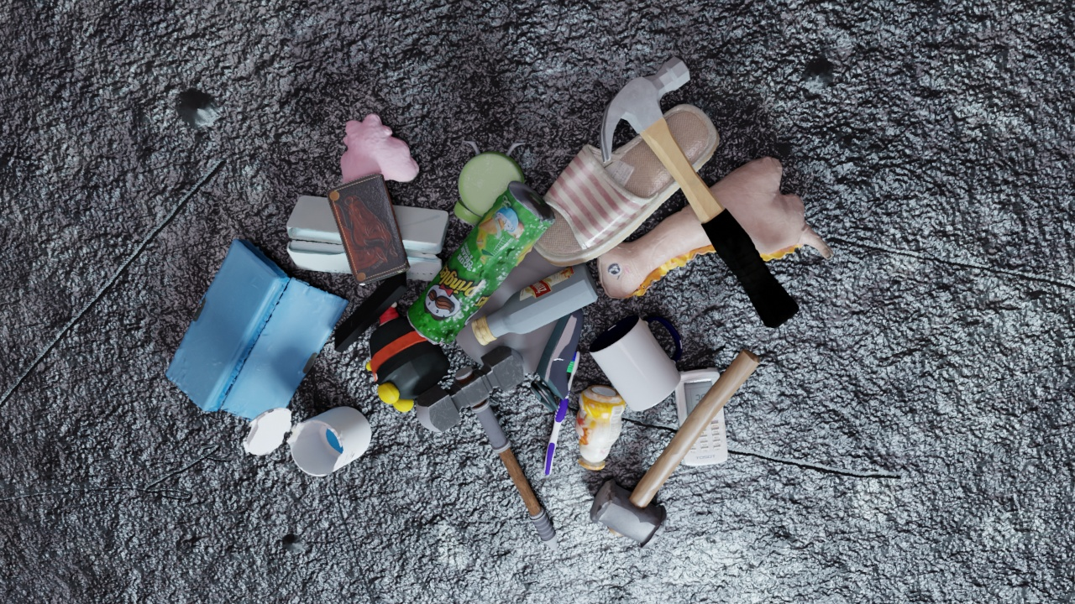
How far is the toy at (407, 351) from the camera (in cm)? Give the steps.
Endpoints: (379, 316), (444, 375)
True span ≈ 11.5 cm
Span in the image = √((444 − 379)² + (375 − 316)²) = 88 px
Focal length ≈ 770 px
Distance from the camera = focal length × true span / span in the image = 770 × 11.5 / 88 = 100.6 cm
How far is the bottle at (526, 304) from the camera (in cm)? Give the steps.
Endpoints: (475, 335), (591, 280)
True span ≈ 16.3 cm
Span in the image = √((591 − 475)² + (335 − 280)²) = 128 px
Distance from the camera = focal length × true span / span in the image = 770 × 16.3 / 128 = 98.1 cm
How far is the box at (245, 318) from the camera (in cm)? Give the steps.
Endpoints: (285, 273), (203, 410)
True span ≈ 21.3 cm
Span in the image = √((285 − 203)² + (410 − 273)²) = 160 px
Distance from the camera = focal length × true span / span in the image = 770 × 21.3 / 160 = 102.5 cm
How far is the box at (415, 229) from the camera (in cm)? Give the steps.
Endpoints: (286, 228), (443, 245)
True span ≈ 20.4 cm
Span in the image = √((443 − 286)² + (245 − 228)²) = 158 px
Distance from the camera = focal length × true span / span in the image = 770 × 20.4 / 158 = 99.4 cm
